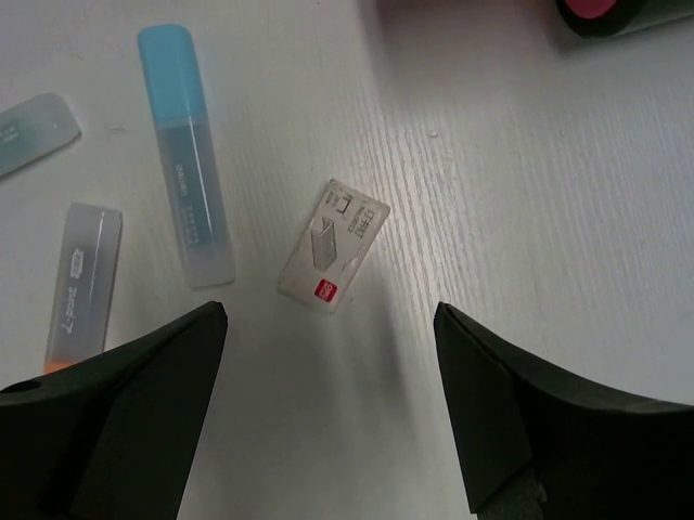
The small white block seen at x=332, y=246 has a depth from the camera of 7.5 in.
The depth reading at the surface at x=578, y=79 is 8.1 in.
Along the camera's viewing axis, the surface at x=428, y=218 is 8.1 in out.
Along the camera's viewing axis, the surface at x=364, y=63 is 8.0 in out.
